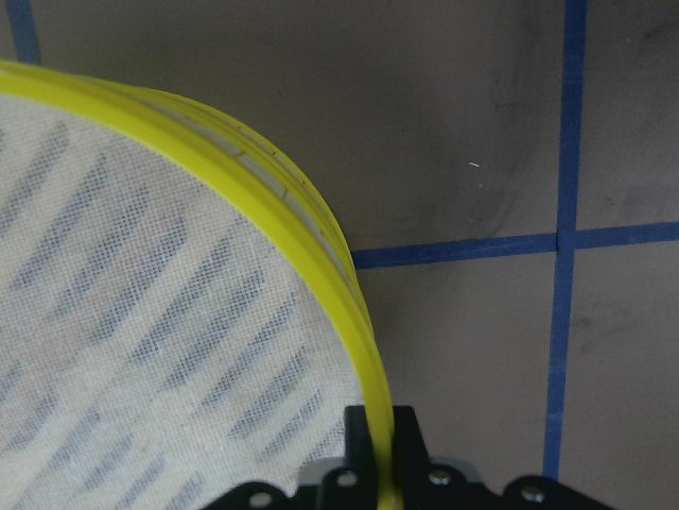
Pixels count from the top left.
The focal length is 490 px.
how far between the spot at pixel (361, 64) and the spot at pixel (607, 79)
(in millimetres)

117 mm

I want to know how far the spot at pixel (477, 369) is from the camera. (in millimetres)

267 mm

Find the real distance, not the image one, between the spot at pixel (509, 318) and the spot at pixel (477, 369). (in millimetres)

33 mm

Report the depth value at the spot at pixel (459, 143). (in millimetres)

233 mm

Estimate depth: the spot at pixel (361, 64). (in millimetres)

220 mm

